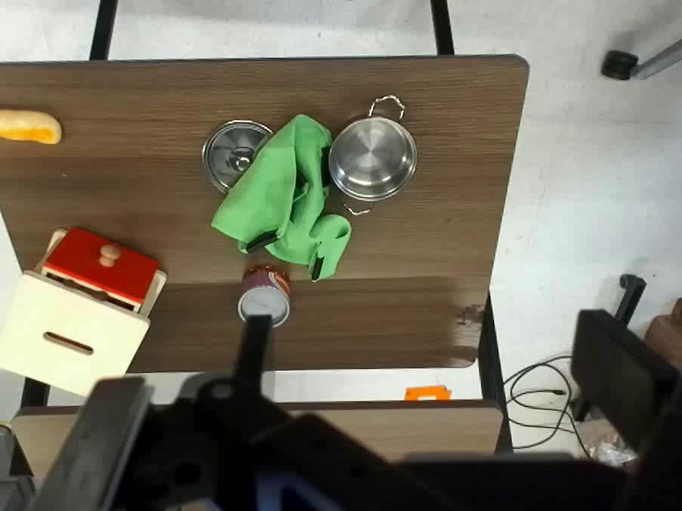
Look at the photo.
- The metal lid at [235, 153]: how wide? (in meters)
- Something like 0.056 meters.
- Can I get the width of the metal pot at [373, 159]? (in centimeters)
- roughly 10.1 centimeters
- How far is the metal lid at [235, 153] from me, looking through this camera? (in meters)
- Estimated at 0.647 meters.
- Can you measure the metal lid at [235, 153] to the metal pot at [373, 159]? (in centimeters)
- Estimated: 16.1 centimeters.
